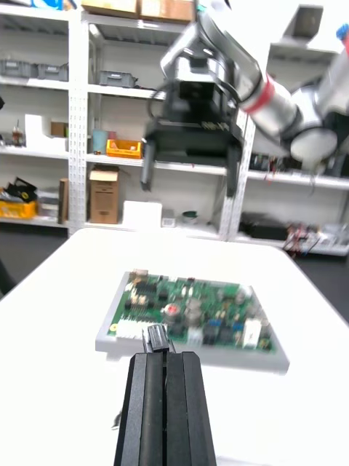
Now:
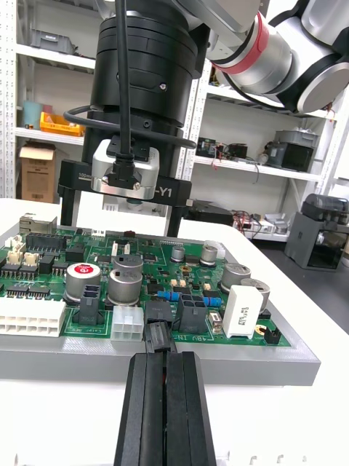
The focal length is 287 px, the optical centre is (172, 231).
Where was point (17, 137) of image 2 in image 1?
[87, 162]
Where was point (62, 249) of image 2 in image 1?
[154, 291]
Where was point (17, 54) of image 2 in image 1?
[88, 93]
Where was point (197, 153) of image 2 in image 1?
[250, 169]
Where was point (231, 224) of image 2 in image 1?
[285, 238]
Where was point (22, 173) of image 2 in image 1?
[91, 193]
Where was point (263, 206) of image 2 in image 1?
[322, 216]
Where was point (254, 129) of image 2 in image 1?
hidden
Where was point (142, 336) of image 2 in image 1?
[199, 343]
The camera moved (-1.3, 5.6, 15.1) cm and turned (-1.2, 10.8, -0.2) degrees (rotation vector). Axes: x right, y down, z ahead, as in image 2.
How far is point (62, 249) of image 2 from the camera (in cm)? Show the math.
In image 1: (154, 291)
Lens distortion: small
Corrected for the turn = (154, 291) rotated by (1.2, -10.8, 0.2) degrees = (98, 286)
Disparity in y = 286 − 249 = 37 px
Pixels from centre = 286 − 231 = 55 px
Depth = (focal length × move down − pixels from centre × move ahead) / disparity = (287 × 5.6 − 55 × 15.1) / 37 = (1607.2 − 830.5) / 37 = 776.7 / 37 = 21.0 cm
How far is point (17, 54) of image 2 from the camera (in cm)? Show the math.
In image 1: (88, 93)
Lens distortion: small
Corrected for the turn = (88, 93) rotated by (1.2, -10.8, 0.2) degrees = (24, 74)
Disparity in y = 74 − 54 = 20 px
Pixels from centre = 74 − 231 = -157 px
Depth = (focal length × move down − pixels from centre × move ahead) / disparity = (287 × 5.6 − (-157) × 15.1) / 20 = (1607.2 − (-2370.7)) / 20 = 3977.9 / 20 = 198.9 cm
